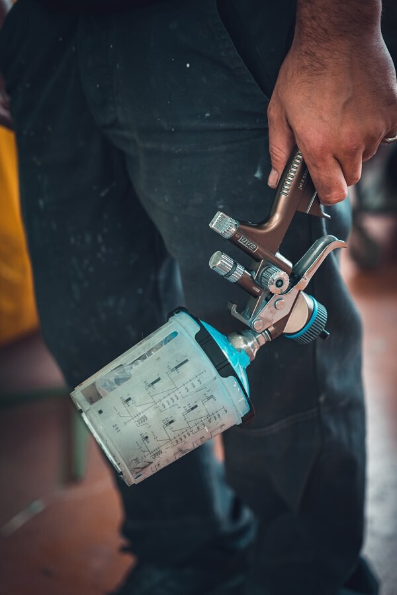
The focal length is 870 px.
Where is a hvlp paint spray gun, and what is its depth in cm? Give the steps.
Pixel: (204, 358)
Opposite edges: (114, 464), (320, 205)
Size in pixels = sqrt((320 - 114)^2 + (464 - 205)^2) = 331 px
Actual size ≈ 26.1 cm
Depth = focal length * actual size / size in pixels = 870 * 26.1 / 331 = 68.6 cm
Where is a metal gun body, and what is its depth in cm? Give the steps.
Pixel: (273, 268)
Opposite edges: (253, 355), (297, 149)
Size in pixels = sqrt((297 - 253)^2 + (355 - 149)^2) = 211 px
Actual size ≈ 17.3 cm
Depth = focal length * actual size / size in pixels = 870 * 17.3 / 211 = 71.3 cm
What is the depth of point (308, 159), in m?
0.70
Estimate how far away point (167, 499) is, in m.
0.97
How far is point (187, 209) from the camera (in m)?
0.76
